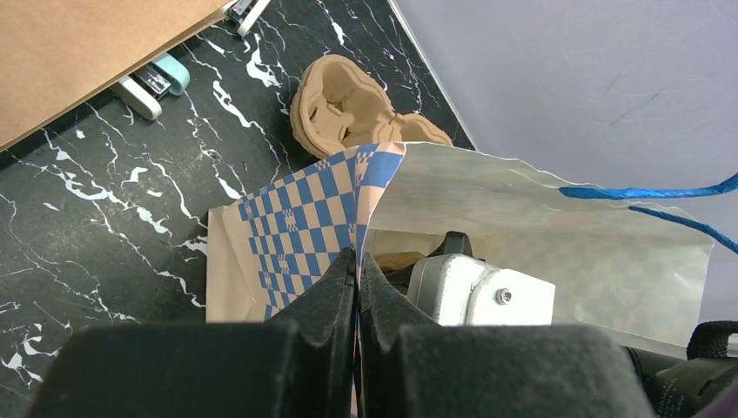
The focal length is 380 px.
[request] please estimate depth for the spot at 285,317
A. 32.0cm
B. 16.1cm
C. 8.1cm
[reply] C. 8.1cm
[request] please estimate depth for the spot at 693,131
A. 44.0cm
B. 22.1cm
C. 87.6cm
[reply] A. 44.0cm
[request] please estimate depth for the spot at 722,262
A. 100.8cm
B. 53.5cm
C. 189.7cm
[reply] B. 53.5cm
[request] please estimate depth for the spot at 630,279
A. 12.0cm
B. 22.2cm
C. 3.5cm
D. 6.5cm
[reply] B. 22.2cm
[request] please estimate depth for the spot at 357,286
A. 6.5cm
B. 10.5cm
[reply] B. 10.5cm
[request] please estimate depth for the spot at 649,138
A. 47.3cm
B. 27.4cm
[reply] A. 47.3cm
